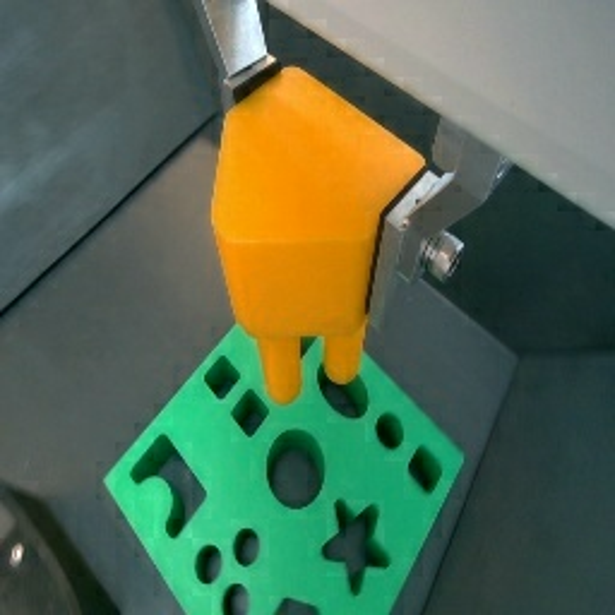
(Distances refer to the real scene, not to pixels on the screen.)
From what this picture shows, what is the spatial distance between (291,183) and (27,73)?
0.486 m

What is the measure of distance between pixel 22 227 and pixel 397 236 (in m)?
0.487

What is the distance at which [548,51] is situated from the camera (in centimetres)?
5.7

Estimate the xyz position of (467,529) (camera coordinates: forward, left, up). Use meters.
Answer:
(0.357, -0.160, -0.160)

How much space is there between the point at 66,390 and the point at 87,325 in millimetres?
60

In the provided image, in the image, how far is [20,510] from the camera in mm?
302

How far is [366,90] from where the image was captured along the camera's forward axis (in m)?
0.419

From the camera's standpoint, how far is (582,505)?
1.001ft

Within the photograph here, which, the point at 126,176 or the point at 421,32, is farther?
the point at 126,176

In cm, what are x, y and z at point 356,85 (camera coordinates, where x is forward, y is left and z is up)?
(42.3, -6.4, 18.9)

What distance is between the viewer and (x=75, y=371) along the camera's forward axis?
0.411 m

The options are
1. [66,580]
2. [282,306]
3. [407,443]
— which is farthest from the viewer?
[407,443]

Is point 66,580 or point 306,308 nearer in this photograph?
point 306,308

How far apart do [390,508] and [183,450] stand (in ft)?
0.610

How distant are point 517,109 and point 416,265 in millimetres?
52

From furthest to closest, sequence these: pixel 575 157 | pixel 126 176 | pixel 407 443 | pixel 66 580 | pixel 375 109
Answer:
pixel 126 176 > pixel 375 109 > pixel 407 443 > pixel 66 580 > pixel 575 157

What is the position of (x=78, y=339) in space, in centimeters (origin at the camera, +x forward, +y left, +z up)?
(42.5, 25.4, -2.8)

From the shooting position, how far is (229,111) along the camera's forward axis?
0.133 meters

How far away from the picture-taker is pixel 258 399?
1.196 ft

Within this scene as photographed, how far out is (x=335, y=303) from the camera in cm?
12.6

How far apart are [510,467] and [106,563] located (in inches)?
15.37

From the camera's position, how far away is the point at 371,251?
0.364 ft
